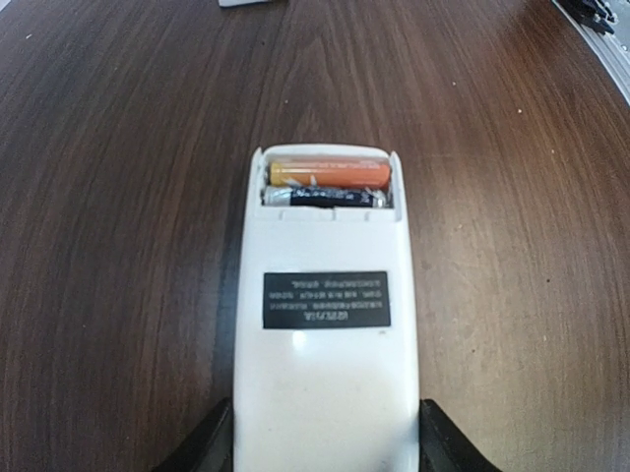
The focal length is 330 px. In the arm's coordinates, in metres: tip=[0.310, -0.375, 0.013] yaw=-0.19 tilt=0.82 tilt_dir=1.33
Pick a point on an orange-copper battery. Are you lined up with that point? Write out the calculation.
Orange-copper battery: at (313, 172)
Where the gripper would land if lowered vertically: (327, 417)
Error right in the image ≈ -0.005 m
Error up in the image ≈ 0.079 m
Image right, in the arm's axes = (cos(yaw), sin(yaw)) = (cos(-0.19), sin(-0.19)) = (0.982, -0.189)
Image up, in the arm's axes = (-sin(yaw), cos(yaw)) = (0.189, 0.982)
Move = error right × image right + error up × image up = -0.005 × (0.982, -0.189) + 0.079 × (0.189, 0.982) = (0.010, 0.079) m
Goal = tip + move = (0.310, -0.375) + (0.010, 0.079) = (0.320, -0.296) m
Length of the move = √(0.010² + 0.079²) = 0.080 m
Lined up (within 0.02 m)? 0.080 ≥ 0.02, so no
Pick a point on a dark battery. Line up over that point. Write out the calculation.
Dark battery: at (322, 197)
Where the gripper would land if lowered vertically: (327, 417)
Error right in the image ≈ -0.002 m
Error up in the image ≈ 0.070 m
Image right, in the arm's axes = (cos(yaw), sin(yaw)) = (cos(-0.19), sin(-0.19)) = (0.982, -0.189)
Image up, in the arm's axes = (-sin(yaw), cos(yaw)) = (0.189, 0.982)
Move = error right × image right + error up × image up = -0.002 × (0.982, -0.189) + 0.070 × (0.189, 0.982) = (0.011, 0.069) m
Goal = tip + move = (0.310, -0.375) + (0.011, 0.069) = (0.321, -0.306) m
Length of the move = √(0.011² + 0.069²) = 0.070 m
Lined up before the move (within 0.02 m)? 0.070 ≥ 0.02, so no
